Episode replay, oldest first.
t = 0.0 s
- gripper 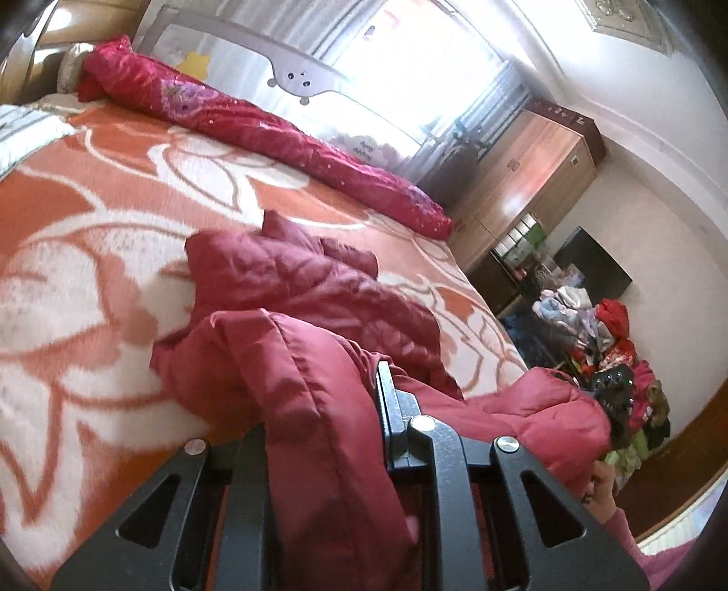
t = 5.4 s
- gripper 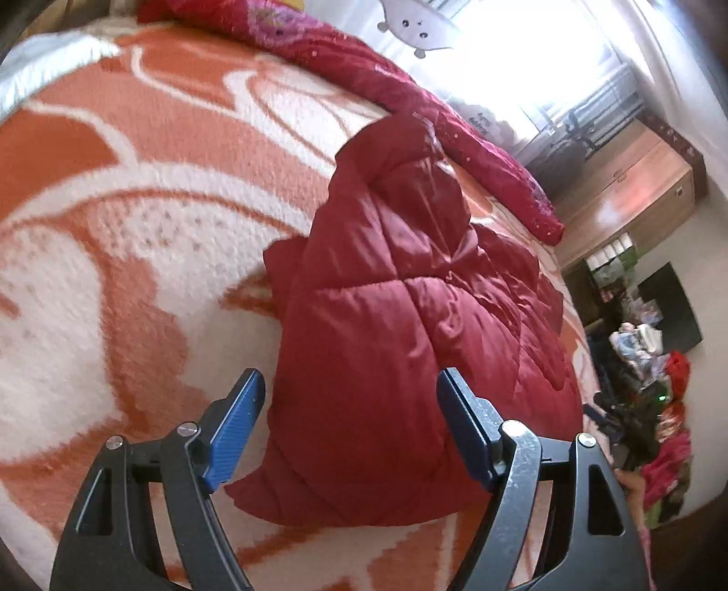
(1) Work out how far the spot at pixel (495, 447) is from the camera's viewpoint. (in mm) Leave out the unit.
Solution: 65
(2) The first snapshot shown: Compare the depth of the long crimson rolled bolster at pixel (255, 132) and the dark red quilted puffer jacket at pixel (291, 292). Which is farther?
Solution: long crimson rolled bolster
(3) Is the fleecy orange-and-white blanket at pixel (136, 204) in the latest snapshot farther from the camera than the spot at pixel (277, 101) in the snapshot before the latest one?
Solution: No
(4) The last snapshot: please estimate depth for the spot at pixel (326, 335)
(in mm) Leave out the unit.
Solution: 129
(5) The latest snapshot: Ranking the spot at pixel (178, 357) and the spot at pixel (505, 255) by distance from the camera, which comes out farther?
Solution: spot at pixel (505, 255)
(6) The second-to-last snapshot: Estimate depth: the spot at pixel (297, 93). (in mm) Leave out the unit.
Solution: 1187
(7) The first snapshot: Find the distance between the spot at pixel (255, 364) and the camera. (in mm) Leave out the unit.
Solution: 86
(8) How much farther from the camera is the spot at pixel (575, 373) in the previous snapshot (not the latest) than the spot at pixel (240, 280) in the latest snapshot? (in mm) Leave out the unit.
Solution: 1081
